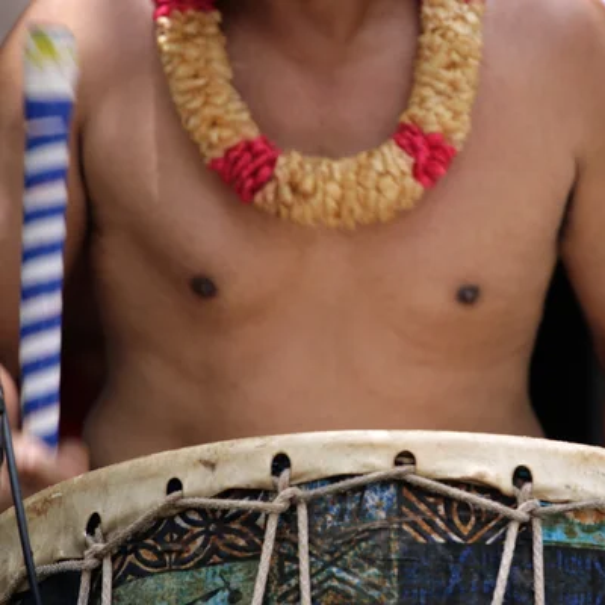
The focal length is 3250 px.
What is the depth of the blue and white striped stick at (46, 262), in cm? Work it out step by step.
Edges: (51, 23), (43, 443)
Actual size ≈ 31.3 cm
Apparent size = √((51 − 43)² + (443 − 23)²) = 420 px
Distance from the camera = focal length × actual size ÷ apparent size = 3250 × 31.3 ÷ 420 = 242.2 cm
